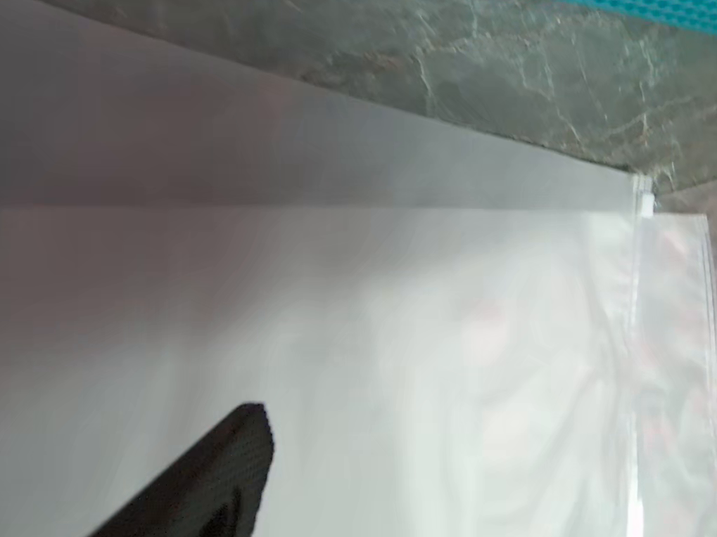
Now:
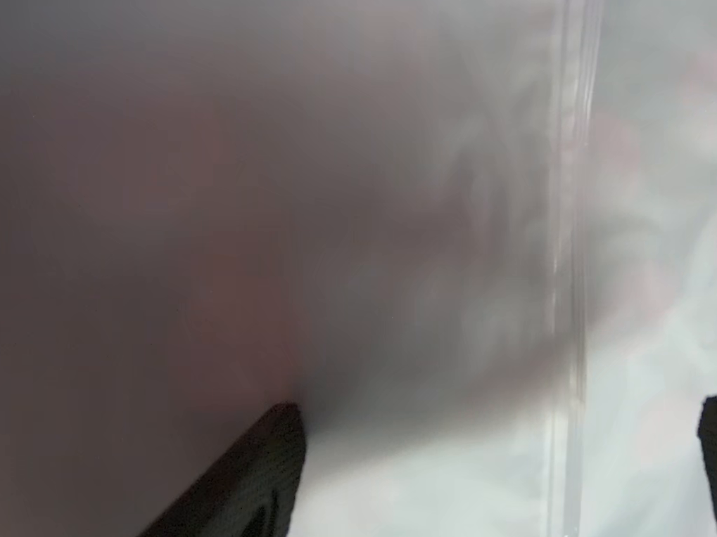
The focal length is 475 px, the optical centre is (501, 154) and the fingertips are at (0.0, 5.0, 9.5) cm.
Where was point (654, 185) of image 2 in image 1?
[662, 372]
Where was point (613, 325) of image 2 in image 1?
[646, 449]
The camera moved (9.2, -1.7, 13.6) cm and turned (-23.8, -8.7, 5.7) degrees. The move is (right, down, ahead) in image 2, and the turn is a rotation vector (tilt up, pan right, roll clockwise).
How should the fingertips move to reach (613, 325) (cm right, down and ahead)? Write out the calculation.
Same point in image 1: (646, 449)
Lens distortion: small, but non-square pixels can throw off triangulation
Estimated depth ≈ 12.2 cm
Right of the camera ≈ 2.9 cm
Down from the camera ≈ 4.1 cm
Offset = (right, down, depth) - fingertips = (2.9, 4.1, 12.2) - (0.0, 5.0, 9.5) = (2.9, -0.9, 2.7) cm
Would closing now pinch that exact spot? no
